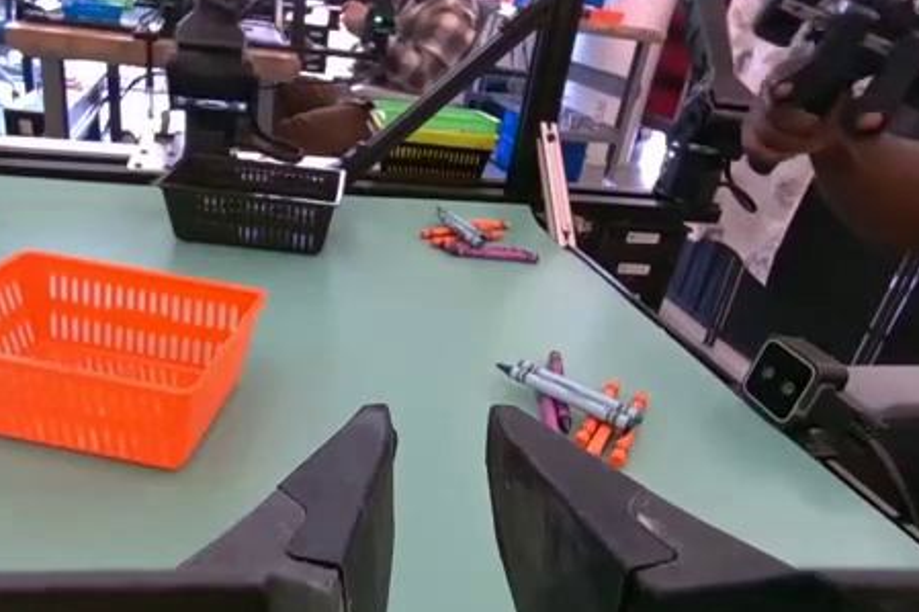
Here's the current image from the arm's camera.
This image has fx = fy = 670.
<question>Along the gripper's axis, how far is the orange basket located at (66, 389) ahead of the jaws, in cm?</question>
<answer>16.9 centimeters more.</answer>
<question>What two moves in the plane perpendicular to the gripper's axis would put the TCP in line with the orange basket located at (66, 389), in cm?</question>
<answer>It's 15.0 centimeters left and 7.1 centimeters down in the gripper's frame.</answer>
